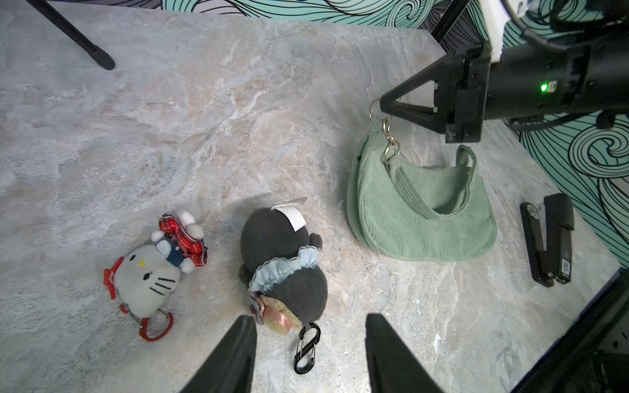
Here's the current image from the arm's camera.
After going 5.4 centimetres forward, am I still short of the unclipped penguin charm? Return a boolean.
True
After going 50 centimetres forward, am I still short of the bag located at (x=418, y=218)? Return a boolean.
False
The bag: left or right of the hand?
Right.
To get my fingers lined up with the unclipped penguin charm, which way and how far do I move sideways (centimetres)? A rough figure will do.
Left: 2 centimetres.
